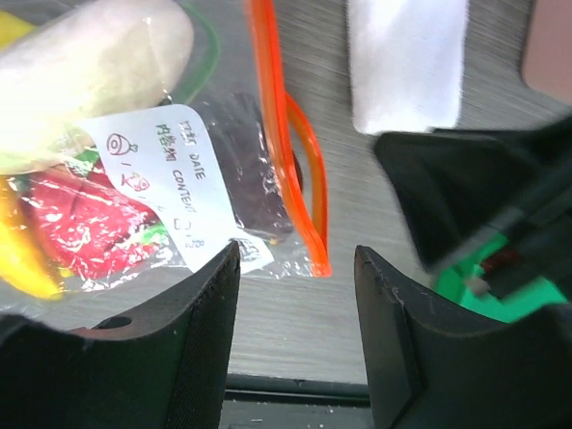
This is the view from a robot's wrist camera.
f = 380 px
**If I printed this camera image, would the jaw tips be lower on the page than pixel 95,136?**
Yes.

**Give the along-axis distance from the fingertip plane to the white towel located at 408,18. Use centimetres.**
About 16.3 cm.

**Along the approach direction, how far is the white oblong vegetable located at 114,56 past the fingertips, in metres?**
Approximately 0.086 m.

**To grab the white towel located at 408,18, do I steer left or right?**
Should be right.

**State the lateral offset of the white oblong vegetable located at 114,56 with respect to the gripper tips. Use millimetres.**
Maybe 87 mm left.

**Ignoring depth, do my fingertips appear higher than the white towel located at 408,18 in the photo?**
No.

